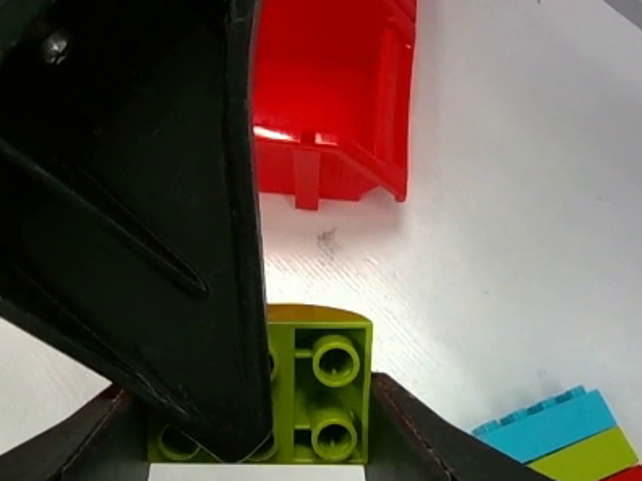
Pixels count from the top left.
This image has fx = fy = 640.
Question: dist point <274, 264> to point <329, 191>? Use cm.
Answer: 5.4

Question: Check: point <398, 389> nearer than 8 cm to camera? True or false?
Answer: false

Question: Find the distance between point <274, 264> and the camera. Use cm.
Answer: 37.8

